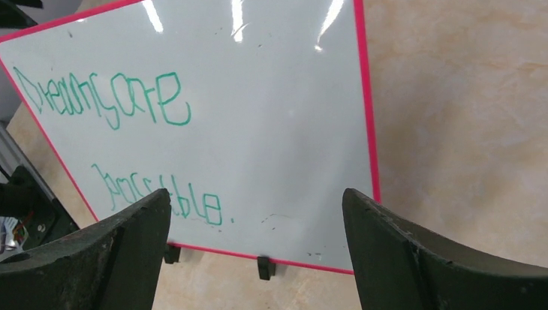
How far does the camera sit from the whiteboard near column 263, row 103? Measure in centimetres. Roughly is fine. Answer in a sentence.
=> The whiteboard near column 263, row 103 is at a depth of 27 cm.
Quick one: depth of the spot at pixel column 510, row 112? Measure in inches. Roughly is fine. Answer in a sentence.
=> The spot at pixel column 510, row 112 has a depth from the camera of 14 in.
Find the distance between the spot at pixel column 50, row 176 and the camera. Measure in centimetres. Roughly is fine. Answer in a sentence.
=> The spot at pixel column 50, row 176 appears at a camera distance of 64 cm.
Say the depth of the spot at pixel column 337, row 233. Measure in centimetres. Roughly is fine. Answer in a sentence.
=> The spot at pixel column 337, row 233 lies at roughly 32 cm from the camera.
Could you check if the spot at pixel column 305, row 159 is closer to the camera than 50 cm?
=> yes
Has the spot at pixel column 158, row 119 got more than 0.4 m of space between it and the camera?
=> no
